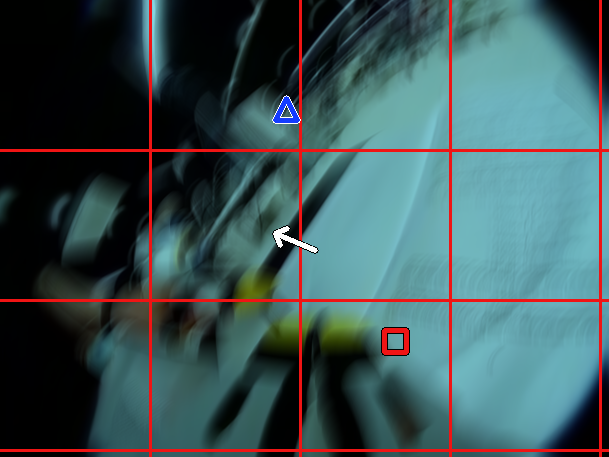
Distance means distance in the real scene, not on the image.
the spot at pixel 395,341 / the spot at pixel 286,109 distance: 581 cm
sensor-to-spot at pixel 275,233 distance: 46 cm
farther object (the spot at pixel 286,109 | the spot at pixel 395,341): the spot at pixel 286,109
